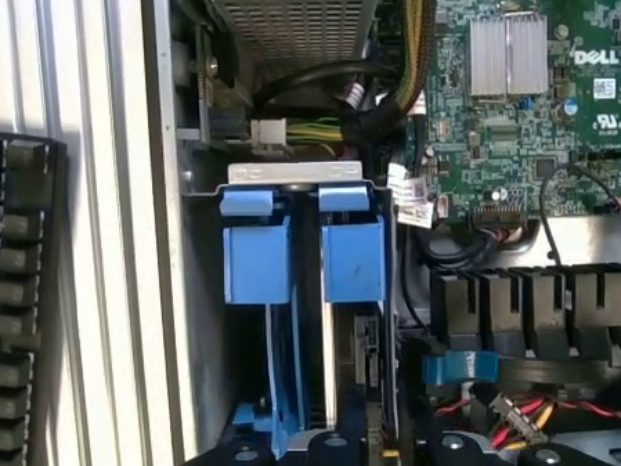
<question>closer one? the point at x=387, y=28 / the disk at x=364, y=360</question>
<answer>the disk at x=364, y=360</answer>
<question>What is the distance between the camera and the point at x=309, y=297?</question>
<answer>about 226 millimetres</answer>
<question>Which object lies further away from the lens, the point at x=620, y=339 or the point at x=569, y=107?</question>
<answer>the point at x=569, y=107</answer>
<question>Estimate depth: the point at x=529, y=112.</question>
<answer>about 312 millimetres</answer>
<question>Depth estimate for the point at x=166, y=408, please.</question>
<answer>about 359 millimetres</answer>
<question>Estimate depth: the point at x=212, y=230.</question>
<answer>about 196 millimetres</answer>
